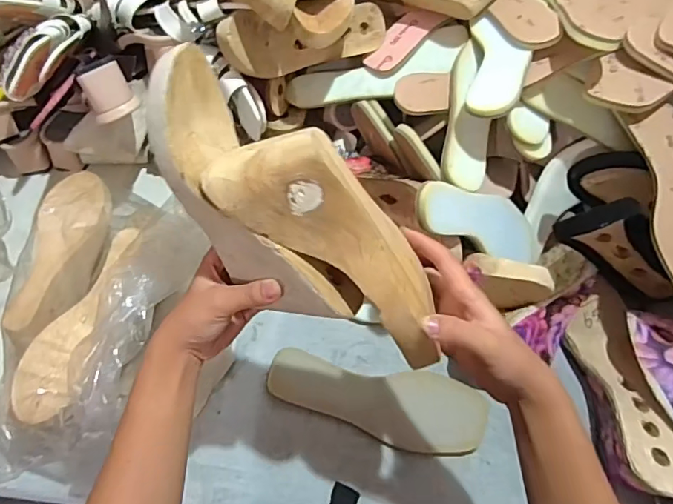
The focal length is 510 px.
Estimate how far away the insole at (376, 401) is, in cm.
57.0
